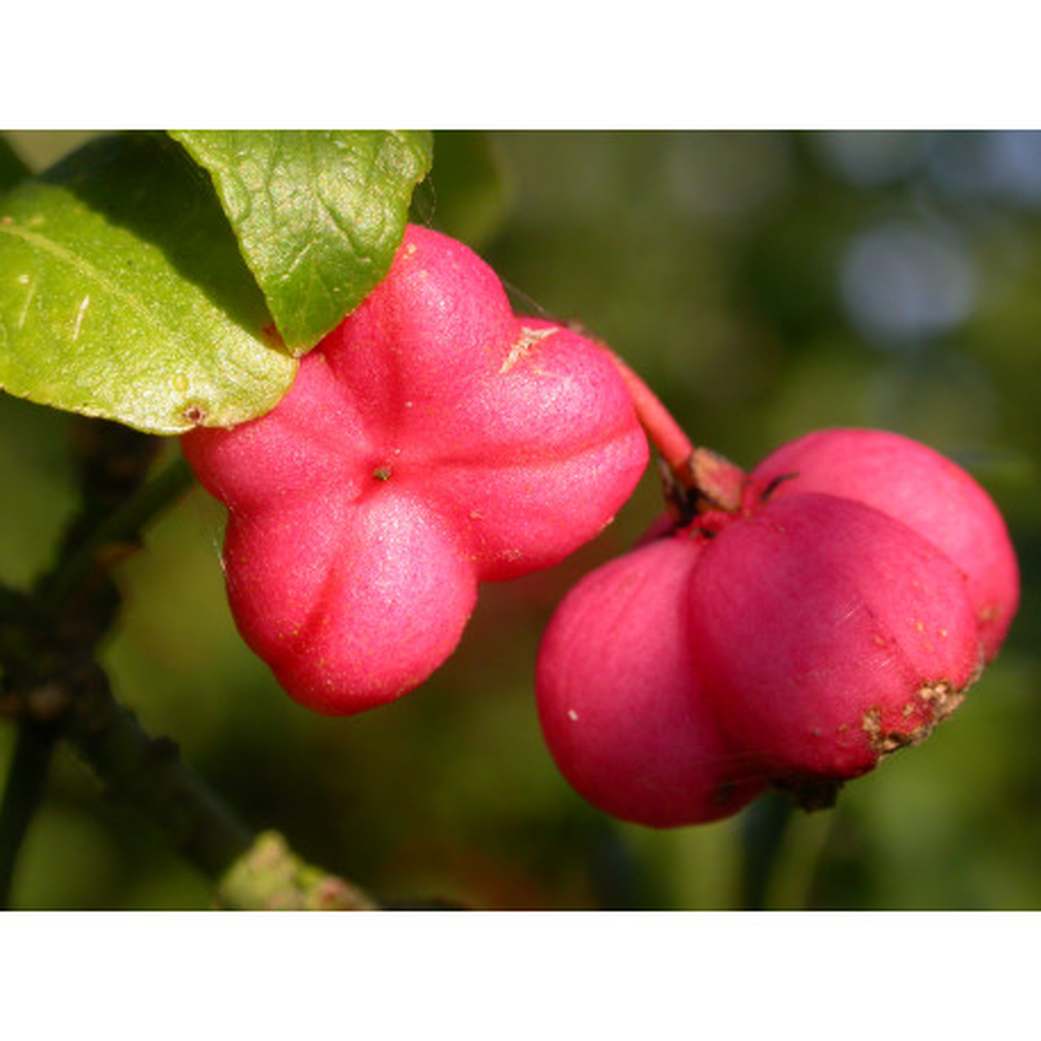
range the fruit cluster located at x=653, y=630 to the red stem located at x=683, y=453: 0.7 cm
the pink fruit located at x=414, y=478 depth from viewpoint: 5.8 cm
